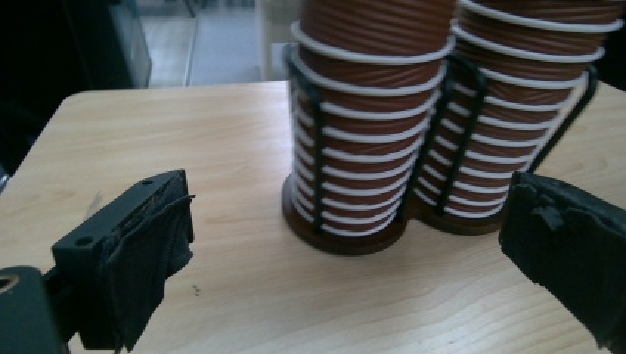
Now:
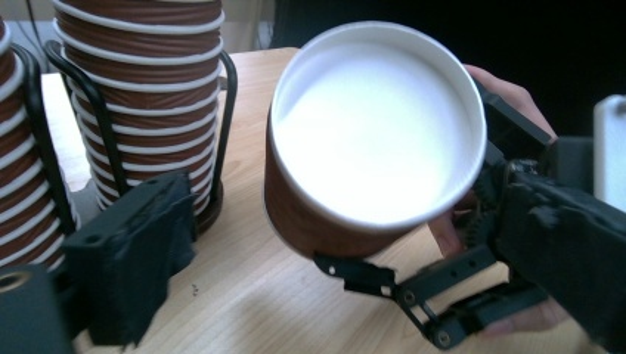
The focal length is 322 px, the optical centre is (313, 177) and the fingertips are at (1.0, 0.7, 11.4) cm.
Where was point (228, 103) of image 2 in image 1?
[573, 112]
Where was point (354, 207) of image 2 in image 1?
out of view
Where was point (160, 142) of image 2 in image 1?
[509, 135]
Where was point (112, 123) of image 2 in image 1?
[480, 114]
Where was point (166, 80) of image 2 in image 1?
[546, 77]
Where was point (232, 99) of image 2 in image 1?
[581, 108]
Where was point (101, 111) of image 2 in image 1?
[478, 102]
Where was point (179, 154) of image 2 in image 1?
[516, 150]
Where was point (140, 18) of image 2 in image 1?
[559, 17]
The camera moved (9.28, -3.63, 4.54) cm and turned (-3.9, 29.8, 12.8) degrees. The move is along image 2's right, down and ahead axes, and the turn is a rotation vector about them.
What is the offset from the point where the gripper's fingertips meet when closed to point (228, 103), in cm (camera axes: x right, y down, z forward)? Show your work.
In image 1: (573, 112)
Lens distortion: small
With the camera's turn undone = (573, 112) rotated by (3.9, -29.8, -12.8) degrees = (350, 75)
Disparity in x = 350 - 228 = 122 px
Pixels from centre = 350 - 313 = 37 px
Depth = (focal length × move right - pixels from centre × move ahead) / disparity = (322 × 9.28 - 37 × 4.54) / 122 = (2988.16 - 167.98) / 122 = 2820.18 / 122 = 23.1 cm
Right of the camera = (x - centre x) × depth / focal length = (228 - 313) × 23.1 / 322 = -6.1 cm
Down from the camera = (y - centre y) × depth / focal length = (103 - 177) × 23.1 / 322 = -5.3 cm
From the fingertips = (right, down, depth) - fingertips = (-6.1, -5.3, 23.1) - (1.0, 0.7, 11.4) = (-7.1, -6.0, 11.7) cm
Between the fingers? no
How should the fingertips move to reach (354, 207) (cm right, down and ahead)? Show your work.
In image 1: out of view, so can't triangulate
Estimated depth ≈ 9.7 cm
Right of the camera = (x - centre x) × depth / focal length = (354 - 313) × 9.7 / 322 = 1.2 cm
Down from the camera = (y - centre y) × depth / focal length = (207 - 177) × 9.7 / 322 = 0.9 cm
From the fingertips = (right, down, depth) - fingertips = (1.2, 0.9, 9.7) - (1.0, 0.7, 11.4) = (0.2, 0.2, -1.7) cm
Between the fingers? yes
